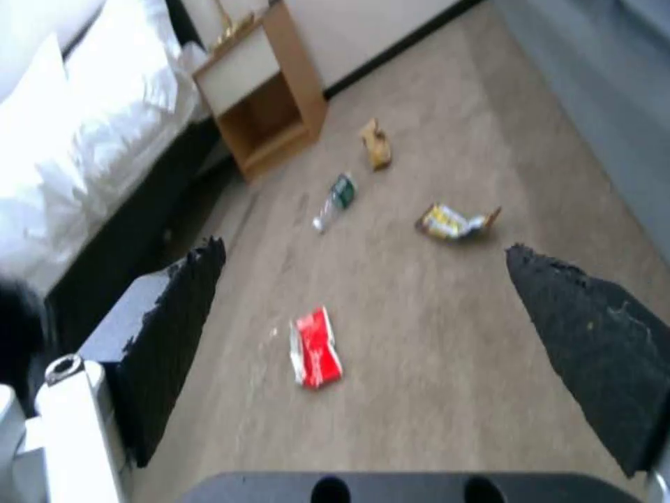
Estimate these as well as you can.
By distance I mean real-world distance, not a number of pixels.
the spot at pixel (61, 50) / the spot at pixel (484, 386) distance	2.41 m
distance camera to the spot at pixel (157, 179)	1.29 m
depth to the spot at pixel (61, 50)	1.86 m
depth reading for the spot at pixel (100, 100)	1.15 m
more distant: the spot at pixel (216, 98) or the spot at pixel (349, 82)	the spot at pixel (349, 82)
